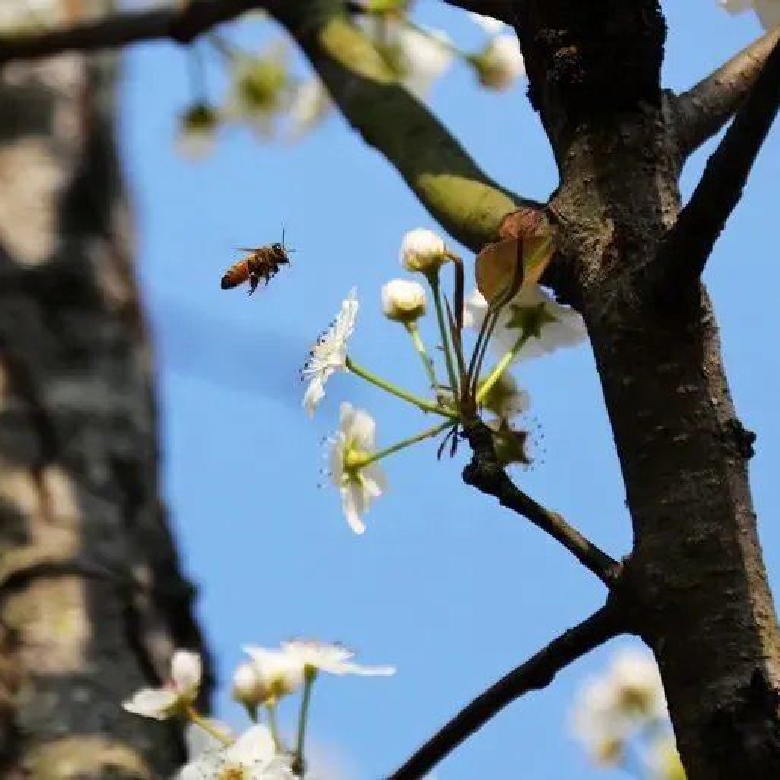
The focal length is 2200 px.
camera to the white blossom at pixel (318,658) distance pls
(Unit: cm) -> 46.7 centimeters
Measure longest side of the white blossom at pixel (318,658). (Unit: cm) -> 3.2 centimeters
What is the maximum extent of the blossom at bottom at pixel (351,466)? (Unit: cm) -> 2.5 centimeters
